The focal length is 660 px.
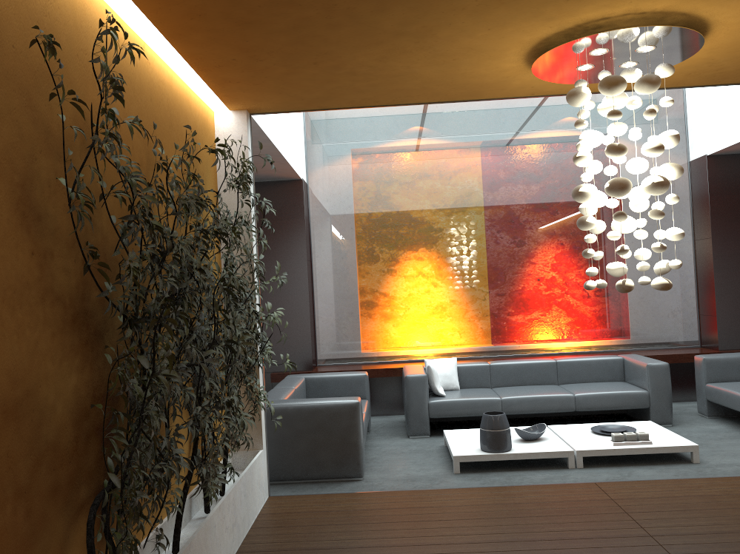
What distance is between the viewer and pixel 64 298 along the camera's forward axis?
2.56m

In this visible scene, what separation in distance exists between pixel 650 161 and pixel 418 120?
120 inches

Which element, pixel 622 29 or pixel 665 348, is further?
pixel 665 348

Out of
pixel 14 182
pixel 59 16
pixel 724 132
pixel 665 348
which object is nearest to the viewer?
pixel 14 182

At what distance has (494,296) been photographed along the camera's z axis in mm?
8594

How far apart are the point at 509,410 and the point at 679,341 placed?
313 cm

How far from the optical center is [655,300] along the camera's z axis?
853 centimetres

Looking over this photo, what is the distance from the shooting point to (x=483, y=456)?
215 inches

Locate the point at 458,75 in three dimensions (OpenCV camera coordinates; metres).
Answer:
(0.60, -1.38, 4.48)

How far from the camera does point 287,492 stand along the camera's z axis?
5.18m

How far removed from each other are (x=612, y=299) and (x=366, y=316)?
10.5 ft

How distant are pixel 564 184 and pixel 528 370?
264 centimetres

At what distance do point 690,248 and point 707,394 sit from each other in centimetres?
231

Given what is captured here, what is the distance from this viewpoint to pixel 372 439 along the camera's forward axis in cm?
688

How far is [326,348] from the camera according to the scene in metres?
8.65

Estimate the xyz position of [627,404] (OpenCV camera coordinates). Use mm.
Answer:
(2651, 1318, 6768)

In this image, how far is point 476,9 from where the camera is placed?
3432mm

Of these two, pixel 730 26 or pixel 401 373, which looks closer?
pixel 730 26

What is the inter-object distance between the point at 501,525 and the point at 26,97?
3.58 metres

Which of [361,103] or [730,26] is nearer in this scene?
[730,26]

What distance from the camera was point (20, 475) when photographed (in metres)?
2.20

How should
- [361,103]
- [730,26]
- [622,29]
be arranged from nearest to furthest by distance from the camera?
[622,29], [730,26], [361,103]

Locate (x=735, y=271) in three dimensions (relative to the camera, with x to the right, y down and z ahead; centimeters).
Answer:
(445, -7, 804)
